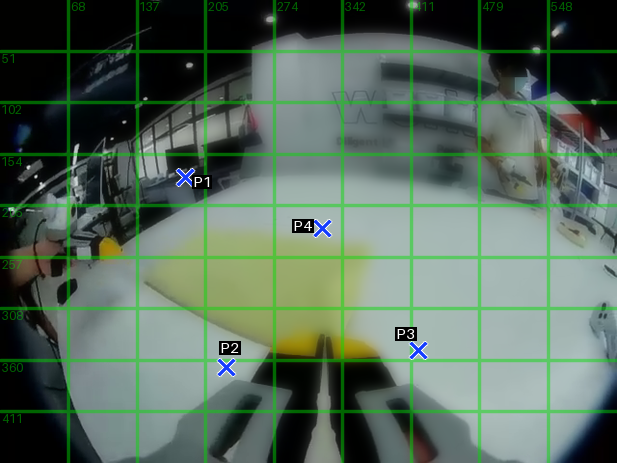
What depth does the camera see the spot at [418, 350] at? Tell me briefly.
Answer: Maybe 0.164 m.
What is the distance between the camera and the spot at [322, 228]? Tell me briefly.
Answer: Looks like 0.424 m.
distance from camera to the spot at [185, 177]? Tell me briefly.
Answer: The spot at [185, 177] sits about 1.887 m away.
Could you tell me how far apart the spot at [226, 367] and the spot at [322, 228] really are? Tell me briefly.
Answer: Best guess: 0.323 m.
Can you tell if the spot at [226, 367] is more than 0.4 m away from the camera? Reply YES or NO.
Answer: NO
